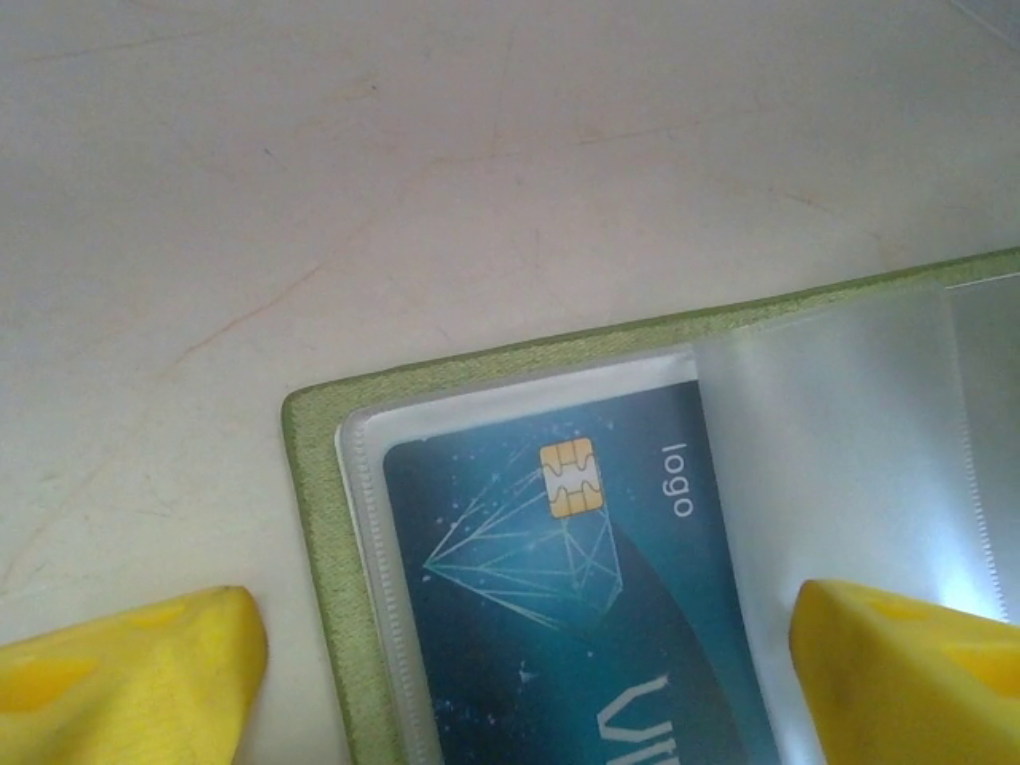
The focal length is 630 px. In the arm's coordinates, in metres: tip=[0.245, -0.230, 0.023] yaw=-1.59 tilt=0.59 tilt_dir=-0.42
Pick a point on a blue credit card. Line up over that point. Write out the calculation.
Blue credit card: at (561, 534)
Where the gripper would land: (521, 614)
Offset right in the image ≈ 0.007 m
Offset up in the image ≈ 0.012 m
Image right, in the arm's axes = (cos(yaw), sin(yaw)) = (cos(-1.59), sin(-1.59)) = (-0.019, -1.000)
Image up, in the arm's axes = (-sin(yaw), cos(yaw)) = (1.000, -0.019)
Move = offset right × image right + offset up × image up = 0.007 × (-0.019, -1.000) + 0.012 × (1.000, -0.019) = (0.012, -0.007) m
Target = tip + move = (0.245, -0.230) + (0.012, -0.007) = (0.257, -0.237) m
Distance to move = √(0.012² + (-0.007)²) = 0.014 m
Lined up before moving (within 0.02 m)? 0.014 < 0.02, so yes
